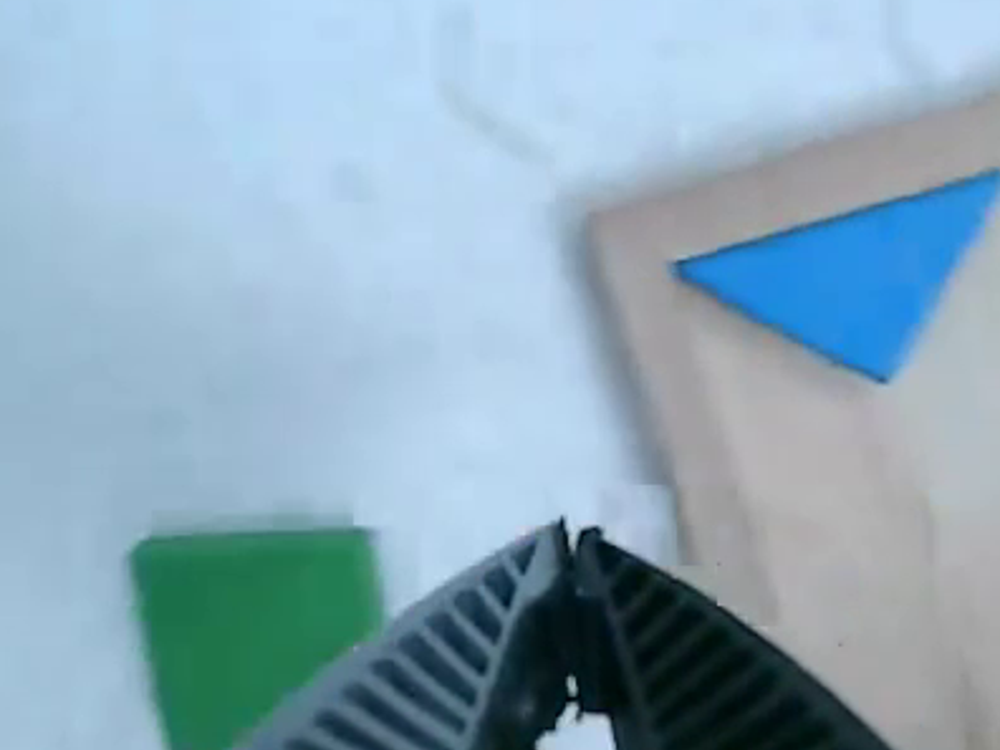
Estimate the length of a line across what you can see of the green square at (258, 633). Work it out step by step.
Real size ≈ 3.7 cm
Edge pixels: (145, 655), (383, 610)
Size in the image = √((383 - 145)² + (655 - 610)²) = 242 px
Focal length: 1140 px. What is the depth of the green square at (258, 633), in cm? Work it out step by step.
Distance from the camera = focal length × real size / size in the image = 1140 × 3.7 / 242 = 17.4 cm
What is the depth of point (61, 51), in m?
0.158
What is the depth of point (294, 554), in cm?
16.8
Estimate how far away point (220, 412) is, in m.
0.171
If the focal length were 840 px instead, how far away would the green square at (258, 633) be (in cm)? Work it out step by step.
Distance from the camera = focal length × real size / size in the image = 840 × 3.7 / 242 = 12.8 cm
